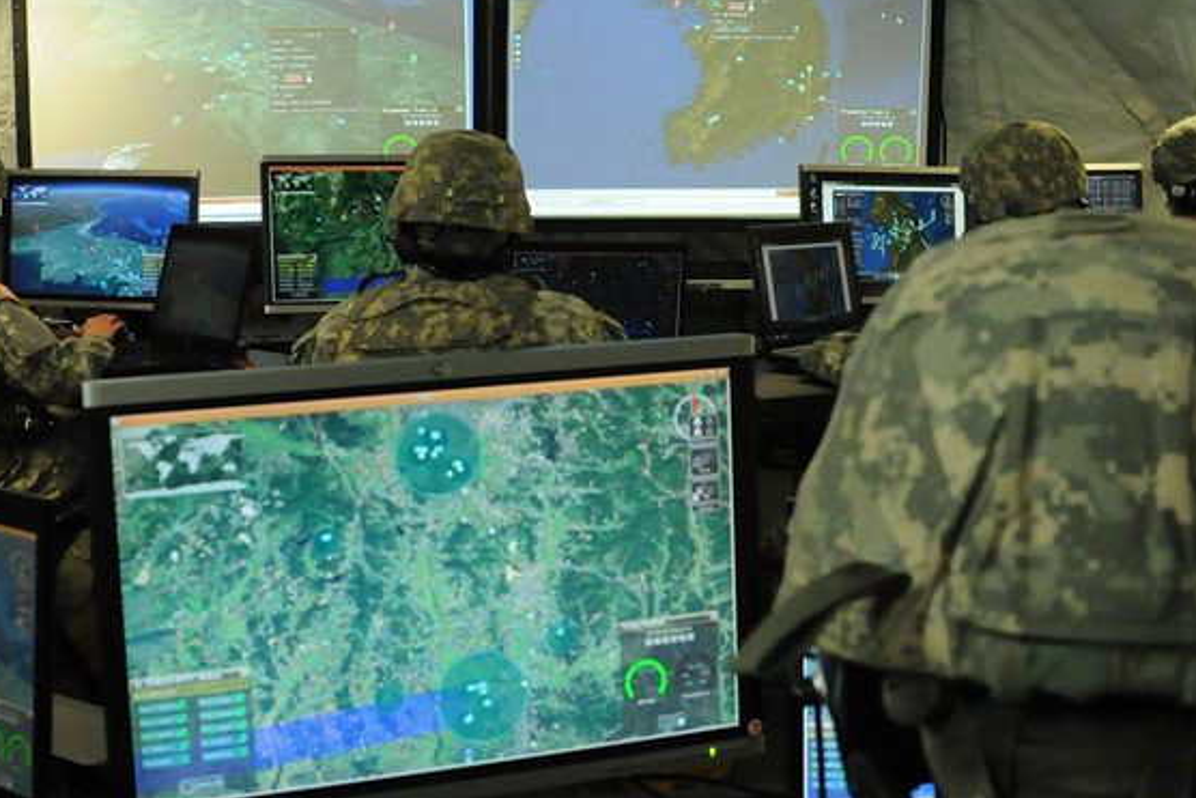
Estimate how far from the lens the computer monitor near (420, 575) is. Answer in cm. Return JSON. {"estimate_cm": 206}
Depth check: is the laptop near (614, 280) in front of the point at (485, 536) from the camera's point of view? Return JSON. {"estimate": false}
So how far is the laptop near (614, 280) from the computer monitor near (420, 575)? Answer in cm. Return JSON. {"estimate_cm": 210}
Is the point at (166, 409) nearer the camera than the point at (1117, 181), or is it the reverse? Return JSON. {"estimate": "point at (166, 409)"}
